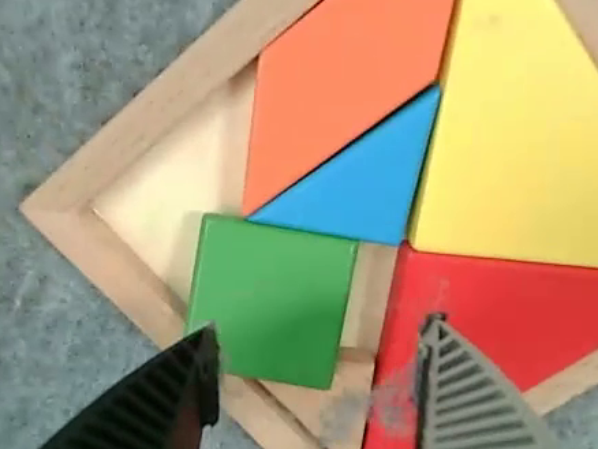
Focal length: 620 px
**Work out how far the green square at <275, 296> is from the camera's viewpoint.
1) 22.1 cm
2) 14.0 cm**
2

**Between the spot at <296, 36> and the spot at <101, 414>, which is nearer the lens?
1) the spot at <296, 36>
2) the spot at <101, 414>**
2

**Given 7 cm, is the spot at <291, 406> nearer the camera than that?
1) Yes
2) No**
2

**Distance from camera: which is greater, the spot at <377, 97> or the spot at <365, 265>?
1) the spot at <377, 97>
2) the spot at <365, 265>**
2

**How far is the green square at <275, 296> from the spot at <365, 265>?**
2.3 cm.

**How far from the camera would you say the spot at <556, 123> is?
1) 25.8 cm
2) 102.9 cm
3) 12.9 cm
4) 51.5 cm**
3

